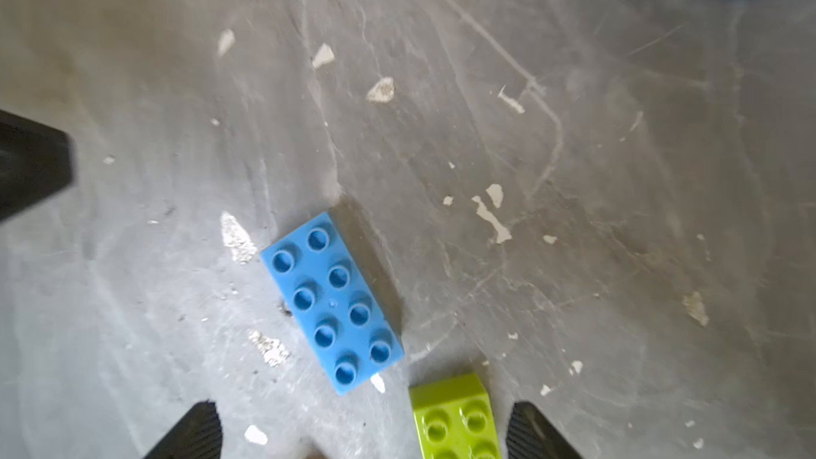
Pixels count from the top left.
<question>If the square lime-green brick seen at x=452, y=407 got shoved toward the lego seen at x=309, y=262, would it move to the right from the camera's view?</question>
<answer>no</answer>
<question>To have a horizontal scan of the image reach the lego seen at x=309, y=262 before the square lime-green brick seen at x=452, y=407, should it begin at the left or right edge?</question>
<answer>left</answer>
